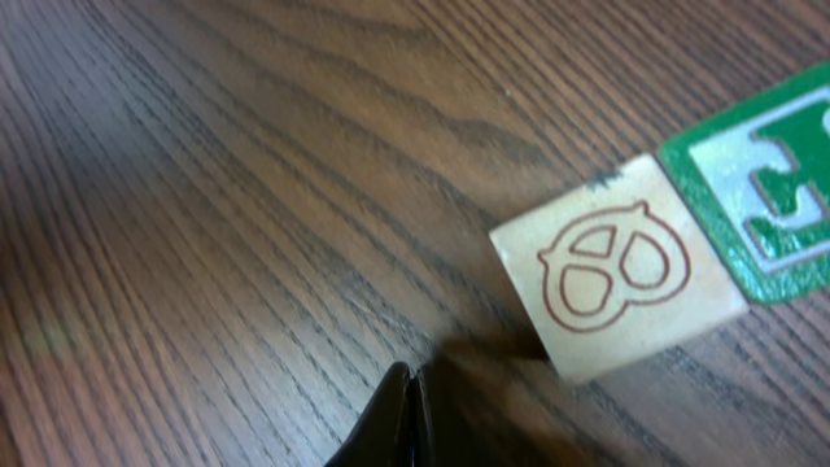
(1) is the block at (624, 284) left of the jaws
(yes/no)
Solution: No.
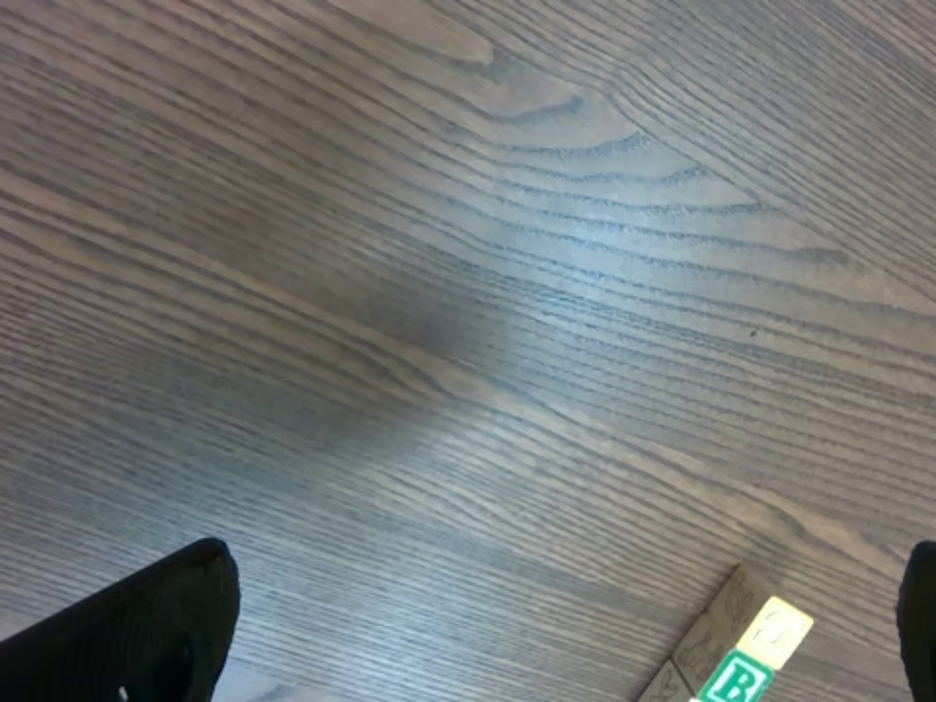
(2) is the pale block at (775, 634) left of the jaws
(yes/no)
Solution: No.
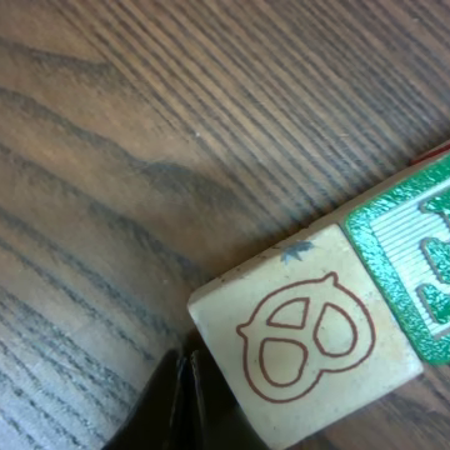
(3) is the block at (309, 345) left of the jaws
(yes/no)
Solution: No.
